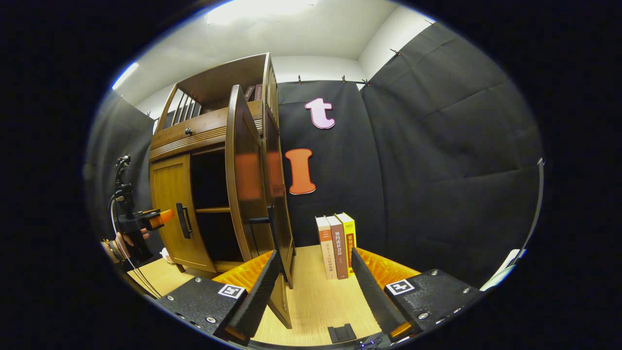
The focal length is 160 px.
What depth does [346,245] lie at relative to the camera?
0.510m

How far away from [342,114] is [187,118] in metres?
1.163

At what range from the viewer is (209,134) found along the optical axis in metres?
0.441

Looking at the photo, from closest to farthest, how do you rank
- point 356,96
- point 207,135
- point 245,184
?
point 245,184 < point 207,135 < point 356,96

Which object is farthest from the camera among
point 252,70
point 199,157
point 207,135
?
point 252,70

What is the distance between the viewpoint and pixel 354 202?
1.021 metres

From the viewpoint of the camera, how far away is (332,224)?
0.512m

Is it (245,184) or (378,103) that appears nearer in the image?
(245,184)

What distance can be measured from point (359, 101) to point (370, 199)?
2.955 ft

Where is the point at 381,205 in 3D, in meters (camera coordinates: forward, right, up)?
(1.006, 0.489, -0.214)

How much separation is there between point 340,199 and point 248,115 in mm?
875

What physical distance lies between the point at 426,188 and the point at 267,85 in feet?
3.204

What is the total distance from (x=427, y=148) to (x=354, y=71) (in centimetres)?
187.5

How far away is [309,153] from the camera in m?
1.039

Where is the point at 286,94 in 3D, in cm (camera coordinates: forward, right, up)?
(108.9, -20.9, 78.7)

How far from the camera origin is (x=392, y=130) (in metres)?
0.915

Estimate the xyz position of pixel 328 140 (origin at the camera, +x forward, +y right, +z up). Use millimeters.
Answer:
(1064, 112, 304)

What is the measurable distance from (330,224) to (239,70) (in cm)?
101.6

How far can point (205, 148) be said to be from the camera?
0.447m

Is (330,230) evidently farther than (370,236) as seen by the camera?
No

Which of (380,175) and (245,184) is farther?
(380,175)

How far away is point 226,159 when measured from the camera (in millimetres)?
170

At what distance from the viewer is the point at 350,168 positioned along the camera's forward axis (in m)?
1.046
